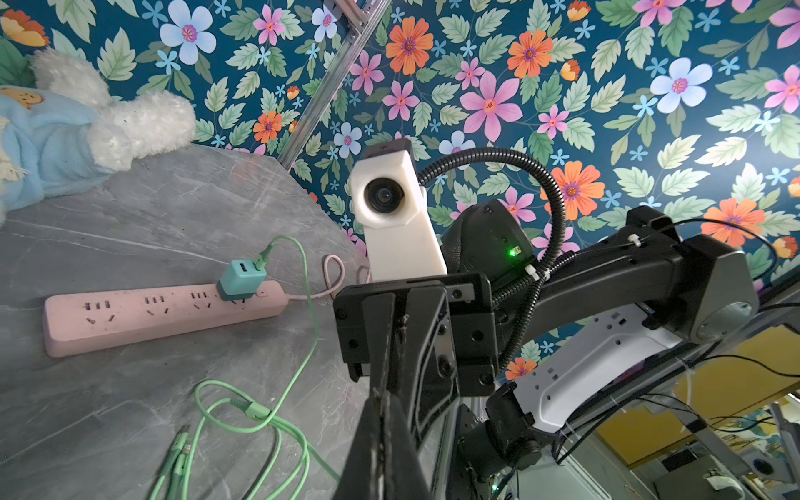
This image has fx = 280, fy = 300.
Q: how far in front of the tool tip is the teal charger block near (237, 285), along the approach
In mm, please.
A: 215 mm.
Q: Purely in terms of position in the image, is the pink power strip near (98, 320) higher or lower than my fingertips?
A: Higher.
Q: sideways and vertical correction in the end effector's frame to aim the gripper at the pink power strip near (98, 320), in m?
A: 0.252 m to the left and 0.072 m down.
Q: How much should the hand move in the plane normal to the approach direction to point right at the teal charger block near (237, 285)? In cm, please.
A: 17.5 cm to the left and 9.4 cm down.
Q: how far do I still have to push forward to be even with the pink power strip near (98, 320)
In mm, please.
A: 130 mm.
